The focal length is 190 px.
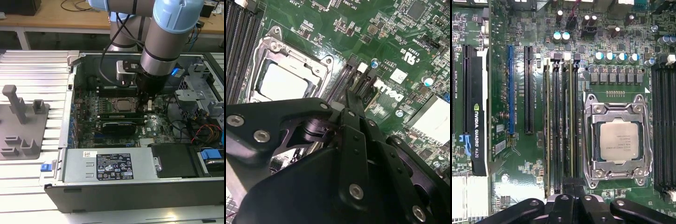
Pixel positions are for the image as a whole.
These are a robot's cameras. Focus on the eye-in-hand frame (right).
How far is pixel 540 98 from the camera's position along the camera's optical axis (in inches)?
7.77

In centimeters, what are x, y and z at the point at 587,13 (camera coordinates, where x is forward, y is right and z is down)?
(20.6, 2.6, -10.9)

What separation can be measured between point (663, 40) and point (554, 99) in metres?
0.140

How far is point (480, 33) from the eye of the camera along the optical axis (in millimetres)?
193

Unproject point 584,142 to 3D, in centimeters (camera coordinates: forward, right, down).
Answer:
(19.9, 2.1, 3.2)

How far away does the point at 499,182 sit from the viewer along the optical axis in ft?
0.618

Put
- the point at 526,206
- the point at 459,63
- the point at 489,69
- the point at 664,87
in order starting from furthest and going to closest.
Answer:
the point at 664,87
the point at 459,63
the point at 489,69
the point at 526,206

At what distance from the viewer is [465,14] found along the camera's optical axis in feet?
0.628

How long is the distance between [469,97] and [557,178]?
0.404 ft

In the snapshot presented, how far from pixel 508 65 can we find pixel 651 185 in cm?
20.2

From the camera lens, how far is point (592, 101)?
0.668ft

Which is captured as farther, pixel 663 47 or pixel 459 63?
pixel 663 47

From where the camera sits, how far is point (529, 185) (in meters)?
0.192

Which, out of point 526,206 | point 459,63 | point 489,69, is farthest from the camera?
point 459,63

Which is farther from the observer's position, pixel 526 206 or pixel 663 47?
pixel 663 47

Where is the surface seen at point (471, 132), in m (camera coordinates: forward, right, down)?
(0.122, -0.062, 0.014)

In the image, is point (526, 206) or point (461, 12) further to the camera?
point (461, 12)

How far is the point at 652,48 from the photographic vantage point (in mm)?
216

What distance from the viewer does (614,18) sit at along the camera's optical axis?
209 mm

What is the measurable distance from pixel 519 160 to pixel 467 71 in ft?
0.343

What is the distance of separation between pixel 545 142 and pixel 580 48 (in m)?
0.110

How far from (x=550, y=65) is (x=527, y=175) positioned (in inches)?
4.67

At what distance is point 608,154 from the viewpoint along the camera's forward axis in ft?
0.648
